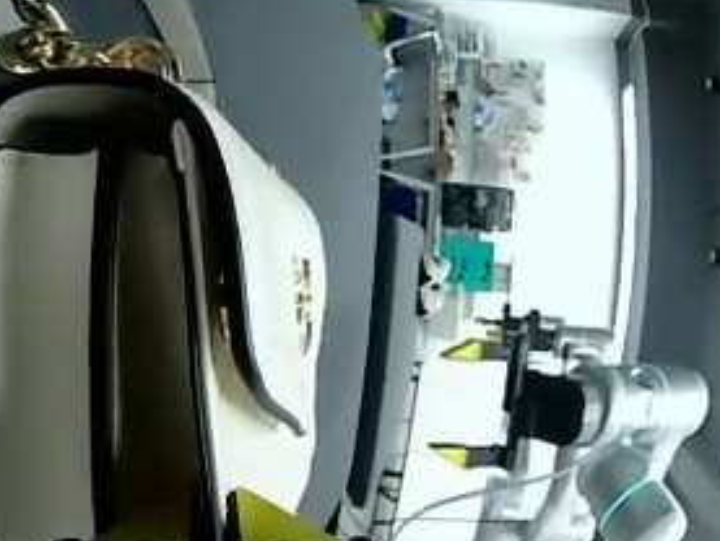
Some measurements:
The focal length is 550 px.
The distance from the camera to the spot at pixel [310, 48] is 17.0 inches.
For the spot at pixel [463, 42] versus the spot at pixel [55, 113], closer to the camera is the spot at pixel [55, 113].
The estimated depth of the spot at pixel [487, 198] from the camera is 204.5 inches.
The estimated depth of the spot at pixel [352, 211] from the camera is 25.4 inches.
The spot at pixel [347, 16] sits 22.7 inches from the camera.
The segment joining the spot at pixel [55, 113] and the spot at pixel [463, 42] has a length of 223.0 inches.
